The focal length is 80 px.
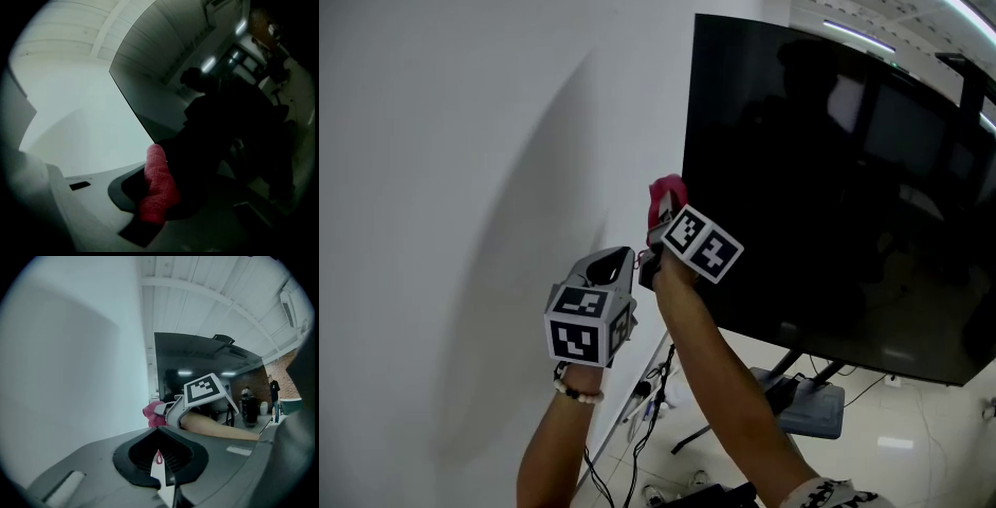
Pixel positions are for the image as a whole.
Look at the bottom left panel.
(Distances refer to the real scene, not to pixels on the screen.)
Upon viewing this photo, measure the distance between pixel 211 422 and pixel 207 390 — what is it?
0.05m

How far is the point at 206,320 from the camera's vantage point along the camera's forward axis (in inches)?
51.72

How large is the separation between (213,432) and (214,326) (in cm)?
232.1

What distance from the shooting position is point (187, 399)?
0.418 ft

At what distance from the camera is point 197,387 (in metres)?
0.13

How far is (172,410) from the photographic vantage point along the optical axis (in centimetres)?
13.5

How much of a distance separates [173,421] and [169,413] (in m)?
0.02

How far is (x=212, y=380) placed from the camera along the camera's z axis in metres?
0.12

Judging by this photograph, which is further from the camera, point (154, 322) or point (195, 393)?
point (154, 322)

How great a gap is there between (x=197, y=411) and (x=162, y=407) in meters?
0.09

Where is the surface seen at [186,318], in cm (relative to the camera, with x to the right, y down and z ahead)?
(61.3, -132.5, 132.2)

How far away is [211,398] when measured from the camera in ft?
0.32

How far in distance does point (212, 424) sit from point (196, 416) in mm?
27

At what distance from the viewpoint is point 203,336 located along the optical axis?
1764 mm

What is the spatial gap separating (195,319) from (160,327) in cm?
76.6

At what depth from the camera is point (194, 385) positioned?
144 mm

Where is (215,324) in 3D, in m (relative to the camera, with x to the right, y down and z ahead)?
(1.343, -1.346, 1.350)

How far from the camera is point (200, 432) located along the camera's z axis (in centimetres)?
9.0

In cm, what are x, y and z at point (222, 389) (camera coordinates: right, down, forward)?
(9.4, 1.0, 9.6)
